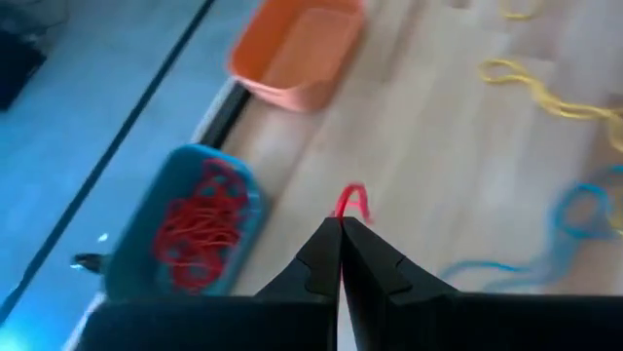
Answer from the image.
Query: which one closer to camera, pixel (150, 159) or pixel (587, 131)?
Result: Pixel (587, 131).
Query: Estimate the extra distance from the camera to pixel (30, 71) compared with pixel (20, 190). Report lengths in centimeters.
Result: 34 centimetres.
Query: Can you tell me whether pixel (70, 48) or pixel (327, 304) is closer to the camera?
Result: Pixel (327, 304).
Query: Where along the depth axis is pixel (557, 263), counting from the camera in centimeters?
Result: 23 centimetres.
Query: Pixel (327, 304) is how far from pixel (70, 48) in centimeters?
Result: 271 centimetres.
